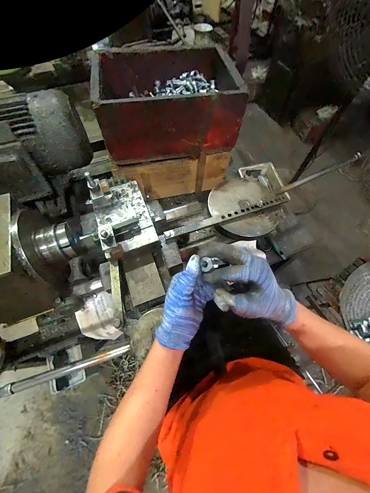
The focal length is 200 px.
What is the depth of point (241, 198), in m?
0.524
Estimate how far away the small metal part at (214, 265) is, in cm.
29.4
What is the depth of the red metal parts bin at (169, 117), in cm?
53.6
